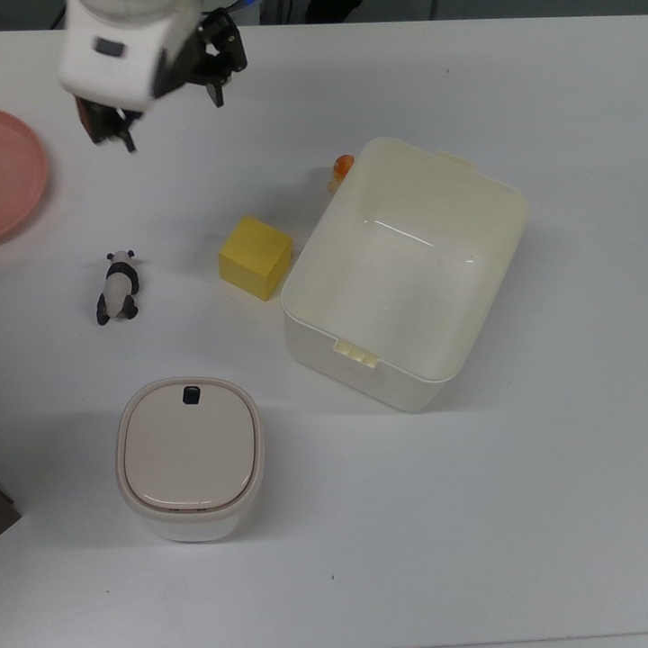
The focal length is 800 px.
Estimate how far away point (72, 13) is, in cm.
53.9
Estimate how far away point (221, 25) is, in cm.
65.4
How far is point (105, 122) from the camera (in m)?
0.69
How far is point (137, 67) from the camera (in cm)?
53.7
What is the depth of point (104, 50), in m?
0.54
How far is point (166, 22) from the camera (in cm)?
53.5
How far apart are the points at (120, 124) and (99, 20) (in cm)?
15.4
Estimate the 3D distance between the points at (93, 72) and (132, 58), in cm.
2.8
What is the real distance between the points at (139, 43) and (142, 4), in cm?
2.7
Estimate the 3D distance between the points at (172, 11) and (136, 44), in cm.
3.3
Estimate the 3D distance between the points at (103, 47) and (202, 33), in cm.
14.1
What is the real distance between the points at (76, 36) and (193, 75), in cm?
14.2
